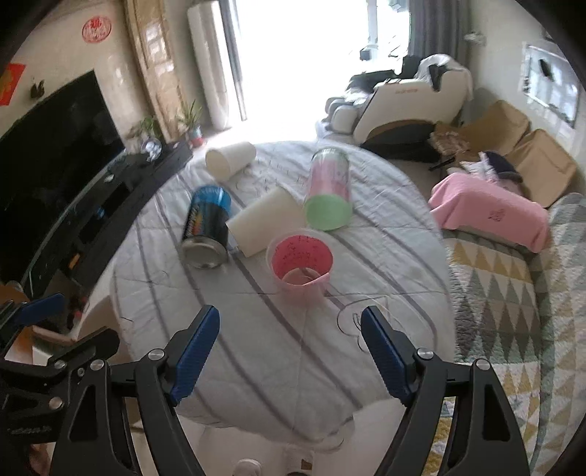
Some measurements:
### In this picture, how far from the camera is the spot at pixel (279, 74), in m?
2.296m from the camera.

### In this picture, how far from the camera is the spot at pixel (394, 194), in m?
0.353m from the camera.

### In this picture, how far from the camera is the spot at pixel (292, 66), in m?
2.176m from the camera.

### In this picture, how far from the camera is the spot at pixel (237, 338), in m?
0.231m from the camera.

### In this picture, how far from the camera is the spot at pixel (97, 227), in m?
1.139m from the camera.

### In this picture, how far from the camera is the spot at pixel (236, 371), in m?
0.207m from the camera.

### how far between the spot at pixel (292, 66) and the spot at pixel (224, 84)
(in m)
Estimated: 0.928m.

